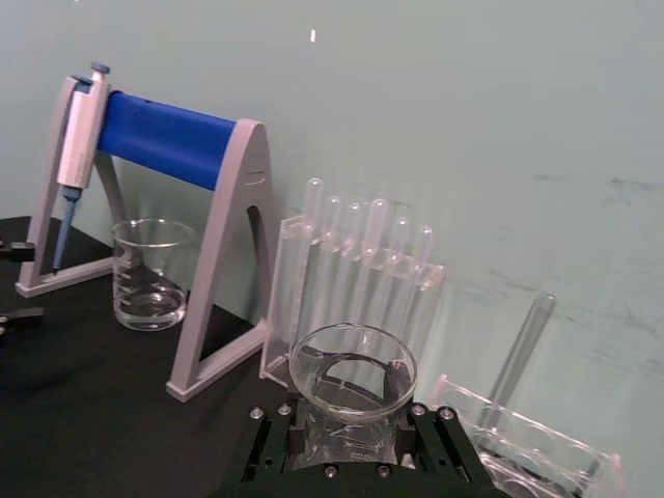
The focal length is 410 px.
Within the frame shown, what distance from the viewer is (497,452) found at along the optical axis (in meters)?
0.392

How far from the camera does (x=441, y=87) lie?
0.358 meters

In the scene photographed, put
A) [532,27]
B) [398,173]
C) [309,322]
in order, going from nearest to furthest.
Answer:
[532,27]
[398,173]
[309,322]

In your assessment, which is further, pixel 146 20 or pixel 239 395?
pixel 146 20

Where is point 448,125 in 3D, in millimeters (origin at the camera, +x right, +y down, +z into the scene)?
(106, -111, 362)

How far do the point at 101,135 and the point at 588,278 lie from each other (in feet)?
1.674

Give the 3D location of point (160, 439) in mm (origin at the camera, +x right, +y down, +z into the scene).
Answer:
(-150, 169, 360)

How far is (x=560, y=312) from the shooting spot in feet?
1.154

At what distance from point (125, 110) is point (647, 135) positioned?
0.482 meters

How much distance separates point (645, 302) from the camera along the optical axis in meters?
0.318

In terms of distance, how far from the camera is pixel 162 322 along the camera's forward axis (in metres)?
0.502

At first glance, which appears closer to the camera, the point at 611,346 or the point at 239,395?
the point at 611,346

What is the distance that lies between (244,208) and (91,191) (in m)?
0.432

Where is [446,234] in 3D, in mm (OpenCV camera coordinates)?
(111, -14, 388)

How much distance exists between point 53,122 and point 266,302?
33.2 cm

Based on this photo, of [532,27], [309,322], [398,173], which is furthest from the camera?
[309,322]

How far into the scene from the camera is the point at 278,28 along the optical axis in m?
0.429

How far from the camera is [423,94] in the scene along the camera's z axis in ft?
1.206

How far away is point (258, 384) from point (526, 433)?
10.70 inches

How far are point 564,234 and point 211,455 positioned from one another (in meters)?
0.355

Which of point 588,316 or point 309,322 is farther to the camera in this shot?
point 309,322

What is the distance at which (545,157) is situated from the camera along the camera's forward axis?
1.079 feet

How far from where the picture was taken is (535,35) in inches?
12.30
